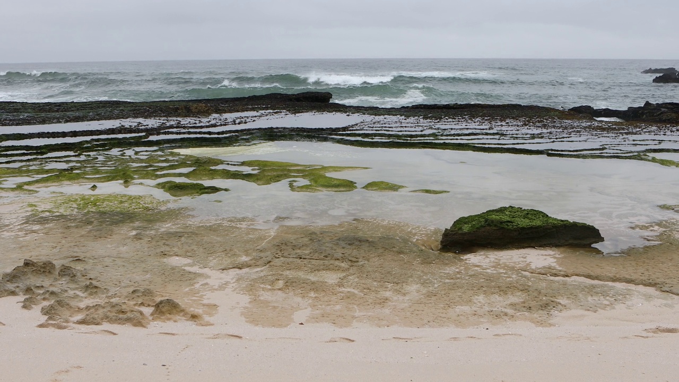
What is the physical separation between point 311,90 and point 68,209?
35.7 meters

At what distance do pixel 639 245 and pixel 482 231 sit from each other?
6.31ft

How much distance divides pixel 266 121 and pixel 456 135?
7.62 meters

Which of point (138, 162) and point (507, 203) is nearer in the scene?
point (507, 203)

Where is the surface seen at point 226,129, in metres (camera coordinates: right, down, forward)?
(-3.95, -2.15, 17.97)

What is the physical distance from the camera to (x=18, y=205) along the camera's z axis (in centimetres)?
796

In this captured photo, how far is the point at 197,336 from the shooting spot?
12.4 ft

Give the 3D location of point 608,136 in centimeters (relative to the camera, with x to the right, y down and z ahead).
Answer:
(864, -175, 1658)

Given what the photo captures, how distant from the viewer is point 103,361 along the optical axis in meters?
3.23

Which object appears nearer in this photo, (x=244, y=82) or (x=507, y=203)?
(x=507, y=203)

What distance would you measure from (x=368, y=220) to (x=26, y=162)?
9127 mm

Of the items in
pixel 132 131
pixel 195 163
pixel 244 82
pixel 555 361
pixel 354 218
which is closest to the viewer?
pixel 555 361

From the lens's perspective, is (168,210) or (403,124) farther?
(403,124)

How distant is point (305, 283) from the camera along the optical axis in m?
5.07

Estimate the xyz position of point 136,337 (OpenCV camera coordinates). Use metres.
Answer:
(-1.45, 1.04, 3.68)

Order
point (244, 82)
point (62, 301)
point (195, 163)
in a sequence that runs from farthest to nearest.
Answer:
1. point (244, 82)
2. point (195, 163)
3. point (62, 301)

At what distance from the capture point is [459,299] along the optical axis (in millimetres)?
4684

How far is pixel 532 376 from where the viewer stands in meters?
3.17

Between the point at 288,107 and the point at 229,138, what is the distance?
9545mm

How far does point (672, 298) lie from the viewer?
4.76 m

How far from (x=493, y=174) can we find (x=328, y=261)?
6.08 m

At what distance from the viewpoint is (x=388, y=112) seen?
2403cm

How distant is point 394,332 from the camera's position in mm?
3984
